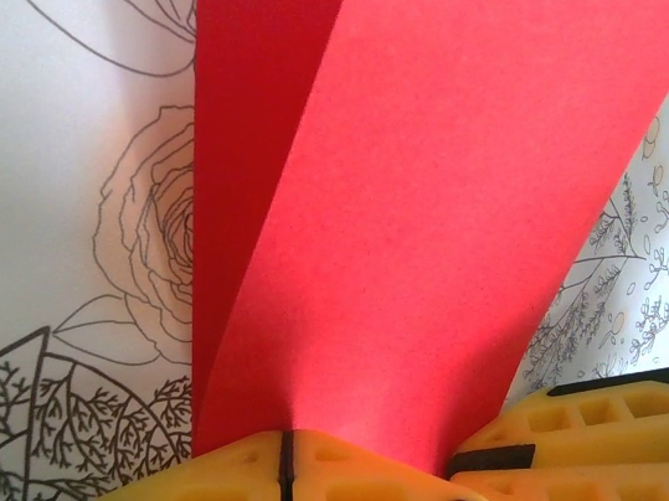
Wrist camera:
### Horizontal and vertical move so the jaws point at the paper at (408,223), in inches?
Right 0.9 inches and up 1.5 inches

### Tell me how much farther the gripper must advance to line up with the paper at (408,223). Answer in inches.
Approximately 0.8 inches

